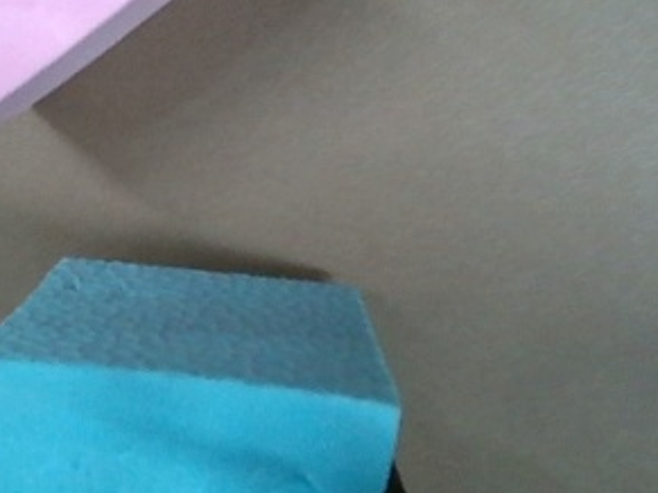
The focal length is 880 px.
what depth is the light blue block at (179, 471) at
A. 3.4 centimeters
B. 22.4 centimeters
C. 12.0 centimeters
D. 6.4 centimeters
C. 12.0 centimeters
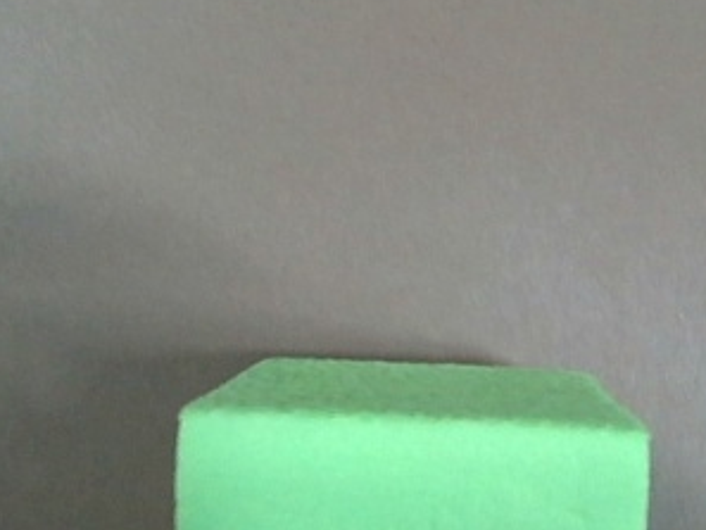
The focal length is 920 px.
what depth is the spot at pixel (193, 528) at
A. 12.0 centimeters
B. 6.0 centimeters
A. 12.0 centimeters
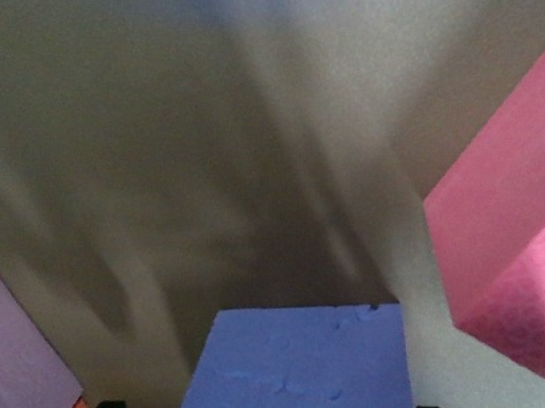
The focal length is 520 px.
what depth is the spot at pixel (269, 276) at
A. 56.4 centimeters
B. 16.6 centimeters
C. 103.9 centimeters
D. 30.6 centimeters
B. 16.6 centimeters
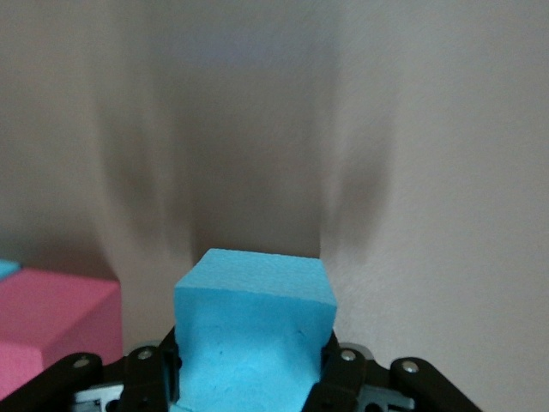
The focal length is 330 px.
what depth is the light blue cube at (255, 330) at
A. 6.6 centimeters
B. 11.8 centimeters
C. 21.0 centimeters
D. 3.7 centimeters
B. 11.8 centimeters
